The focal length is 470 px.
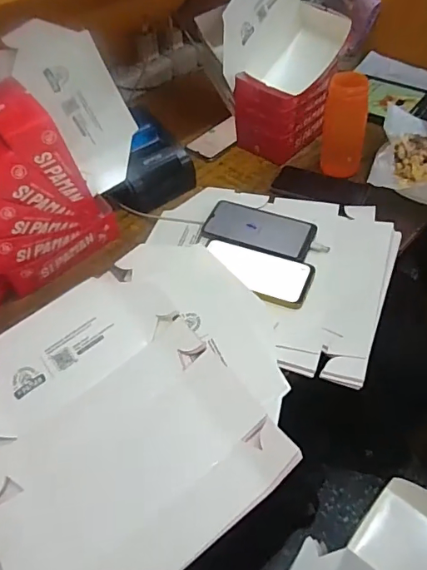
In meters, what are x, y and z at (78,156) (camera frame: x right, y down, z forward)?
(-0.213, -0.207, 0.748)

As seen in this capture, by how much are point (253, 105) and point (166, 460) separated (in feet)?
1.842

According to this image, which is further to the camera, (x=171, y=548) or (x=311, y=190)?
(x=311, y=190)

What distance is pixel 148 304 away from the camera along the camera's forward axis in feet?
2.064

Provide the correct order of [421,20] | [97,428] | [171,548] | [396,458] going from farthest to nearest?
[396,458] > [421,20] > [97,428] > [171,548]

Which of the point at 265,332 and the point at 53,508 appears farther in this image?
the point at 265,332

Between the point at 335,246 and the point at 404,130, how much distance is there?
0.311m

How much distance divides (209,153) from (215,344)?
1.445 feet

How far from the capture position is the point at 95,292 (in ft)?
2.112

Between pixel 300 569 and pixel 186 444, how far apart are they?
22.6 centimetres

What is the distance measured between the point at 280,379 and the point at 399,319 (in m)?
0.745

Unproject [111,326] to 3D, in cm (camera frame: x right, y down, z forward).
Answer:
(-12.9, 5.2, 61.4)

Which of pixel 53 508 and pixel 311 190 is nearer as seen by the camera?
pixel 53 508

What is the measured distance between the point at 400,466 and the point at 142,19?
119.6 centimetres

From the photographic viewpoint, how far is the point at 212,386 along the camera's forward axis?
22.35 inches

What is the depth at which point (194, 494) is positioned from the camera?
501mm

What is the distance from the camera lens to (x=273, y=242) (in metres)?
0.703

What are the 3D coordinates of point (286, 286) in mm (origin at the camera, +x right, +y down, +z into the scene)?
(103, 1, 645)

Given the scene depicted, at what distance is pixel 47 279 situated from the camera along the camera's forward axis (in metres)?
0.708

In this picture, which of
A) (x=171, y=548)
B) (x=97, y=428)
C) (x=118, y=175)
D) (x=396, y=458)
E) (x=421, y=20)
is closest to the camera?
(x=171, y=548)

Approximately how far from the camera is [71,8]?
930 millimetres

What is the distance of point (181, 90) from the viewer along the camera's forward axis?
1017 millimetres

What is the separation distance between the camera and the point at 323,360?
1.901 ft
